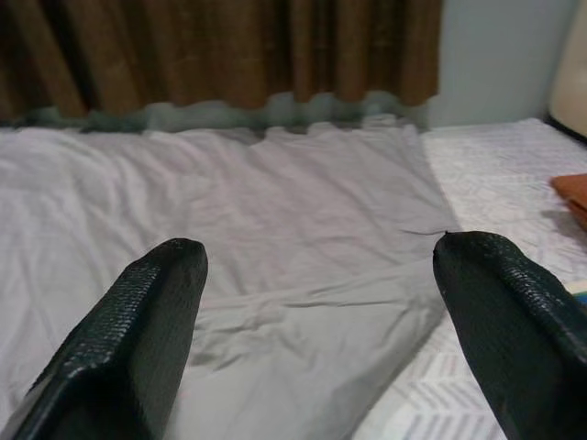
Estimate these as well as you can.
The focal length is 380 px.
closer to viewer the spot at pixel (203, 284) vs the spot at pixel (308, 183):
the spot at pixel (203, 284)
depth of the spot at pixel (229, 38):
82.1 centimeters
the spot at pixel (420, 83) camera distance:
88.2 centimeters
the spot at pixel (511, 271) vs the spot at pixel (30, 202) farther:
the spot at pixel (30, 202)
